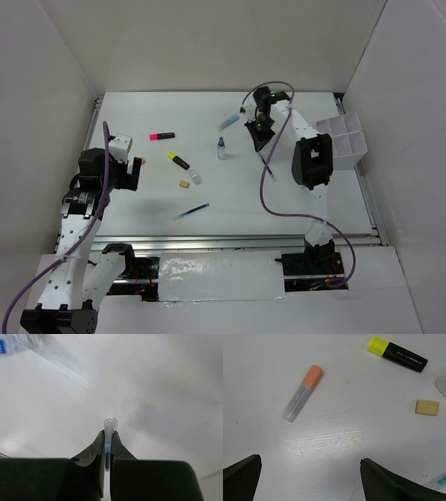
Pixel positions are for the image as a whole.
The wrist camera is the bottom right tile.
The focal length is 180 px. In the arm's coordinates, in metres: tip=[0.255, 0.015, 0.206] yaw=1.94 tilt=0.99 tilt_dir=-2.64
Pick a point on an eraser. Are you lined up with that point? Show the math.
Eraser: pixel (427, 407)
Spot straight below the gripper: (334, 458)
Gap right in the picture ≈ 0.156 m
Gap up in the picture ≈ 0.087 m
Picture right, in the arm's axes = (cos(yaw), sin(yaw)) = (cos(1.94), sin(1.94)) = (-0.361, 0.933)
Picture up, in the arm's axes = (-sin(yaw), cos(yaw)) = (-0.933, -0.361)
Move = gap right × picture right + gap up × picture up = 0.156 × (-0.361, 0.933) + 0.087 × (-0.933, -0.361) = (-0.137, 0.114) m
Target = tip + move = (0.255, 0.015) + (-0.137, 0.114) = (0.118, 0.129) m
Length of the move = √((-0.137)² + 0.114²) = 0.178 m
Lined up (within 0.02 m)? 0.178 ≥ 0.02, so no
